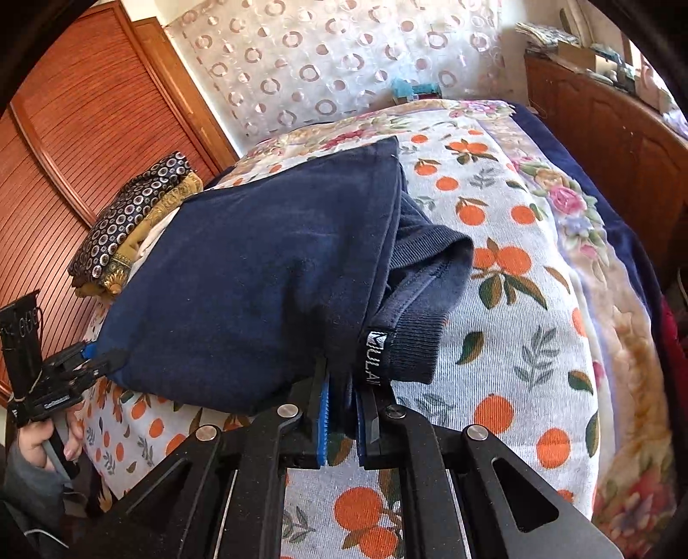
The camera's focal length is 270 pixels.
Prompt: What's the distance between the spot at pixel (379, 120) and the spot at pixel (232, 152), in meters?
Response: 1.66 m

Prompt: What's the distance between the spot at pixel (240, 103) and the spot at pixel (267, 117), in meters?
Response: 0.27 m

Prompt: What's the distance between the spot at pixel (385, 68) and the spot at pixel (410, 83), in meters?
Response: 0.20 m

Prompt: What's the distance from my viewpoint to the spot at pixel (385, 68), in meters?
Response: 1.36 m

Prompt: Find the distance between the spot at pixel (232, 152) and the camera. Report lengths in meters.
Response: 2.04 m

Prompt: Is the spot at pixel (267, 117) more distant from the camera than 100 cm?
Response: yes

